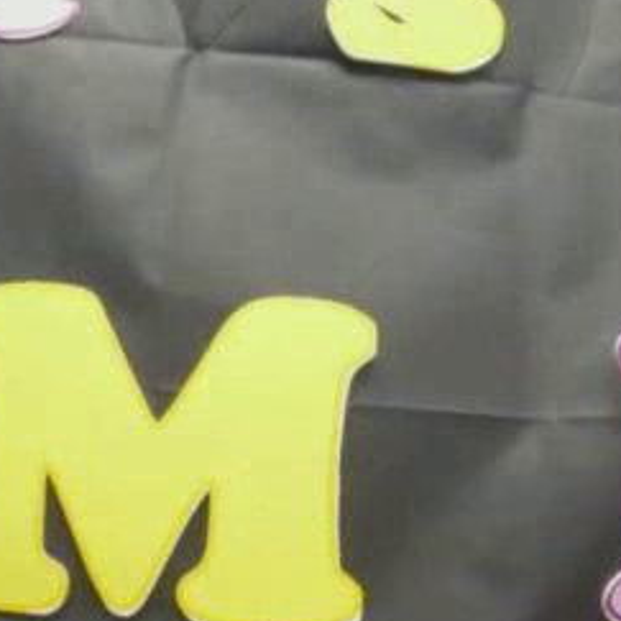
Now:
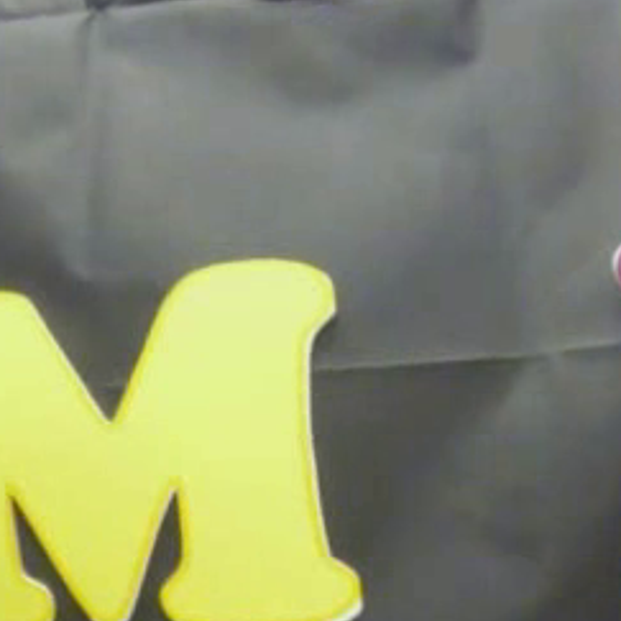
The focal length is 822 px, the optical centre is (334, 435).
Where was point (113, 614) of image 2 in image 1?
[127, 601]
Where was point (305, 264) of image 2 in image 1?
[355, 309]
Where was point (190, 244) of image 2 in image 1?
[254, 274]
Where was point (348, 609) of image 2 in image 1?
[349, 620]
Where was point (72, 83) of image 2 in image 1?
[165, 110]
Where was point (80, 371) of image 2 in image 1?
[136, 372]
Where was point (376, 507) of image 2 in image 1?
[384, 531]
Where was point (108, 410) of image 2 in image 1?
[157, 411]
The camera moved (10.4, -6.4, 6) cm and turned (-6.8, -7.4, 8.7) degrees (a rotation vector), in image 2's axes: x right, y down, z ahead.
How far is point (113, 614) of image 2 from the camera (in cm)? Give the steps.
Same point in image 1: (127, 601)
Lens distortion: too large to triangulate
Estimated depth ≈ 60.5 cm
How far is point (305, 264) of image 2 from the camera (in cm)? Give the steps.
Same point in image 1: (355, 309)
Lens distortion: too large to triangulate
Estimated depth ≈ 63.7 cm
